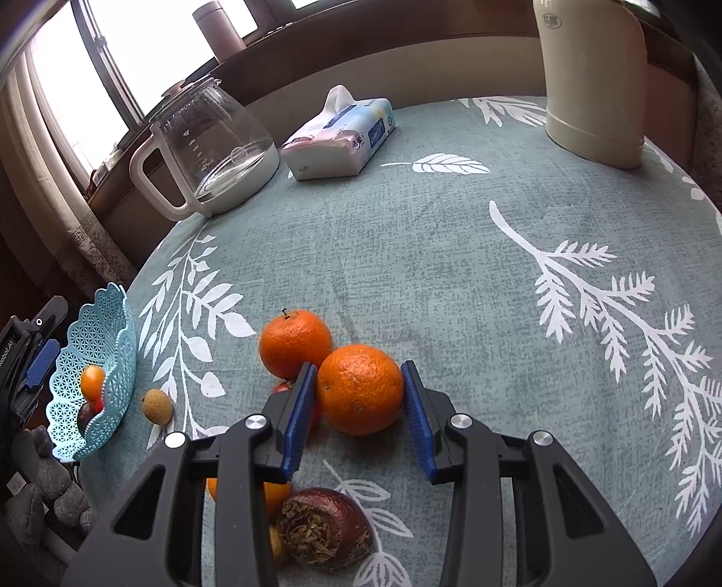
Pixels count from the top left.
please estimate depth for the spot at (210, 159)
No need to be exact. -> Approx. 31 centimetres.
Where in the image can you see the large orange? -> (359, 388)
How far is the spot at (579, 162) from where the picture was taken? No need to be exact. -> Approx. 17 centimetres.
